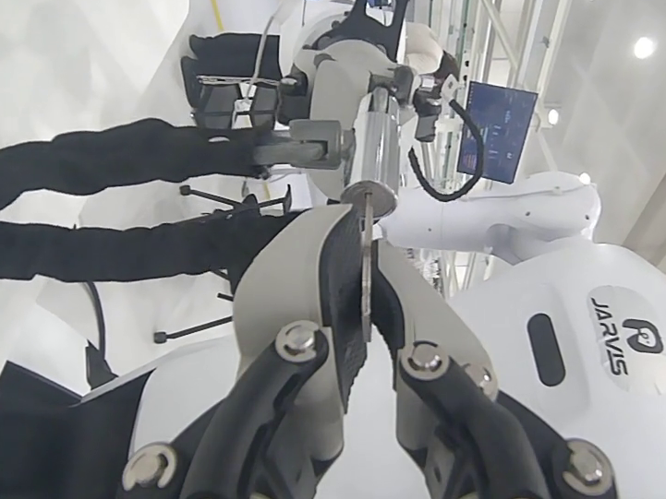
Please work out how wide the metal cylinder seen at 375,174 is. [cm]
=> Around 1.6 cm, I'd say.
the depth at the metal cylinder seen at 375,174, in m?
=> 0.141 m from the camera.
